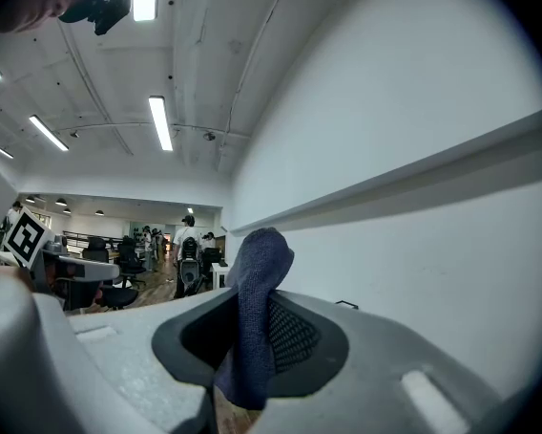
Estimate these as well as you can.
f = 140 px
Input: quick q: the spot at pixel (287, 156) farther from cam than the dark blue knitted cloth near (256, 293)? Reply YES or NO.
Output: YES
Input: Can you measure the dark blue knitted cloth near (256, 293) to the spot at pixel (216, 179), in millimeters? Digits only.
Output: 3693
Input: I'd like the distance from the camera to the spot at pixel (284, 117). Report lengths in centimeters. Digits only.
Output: 126
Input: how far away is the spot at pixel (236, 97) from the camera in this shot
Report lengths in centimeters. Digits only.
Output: 146
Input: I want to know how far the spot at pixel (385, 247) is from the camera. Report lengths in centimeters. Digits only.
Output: 60
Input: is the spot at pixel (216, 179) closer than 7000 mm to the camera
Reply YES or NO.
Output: YES
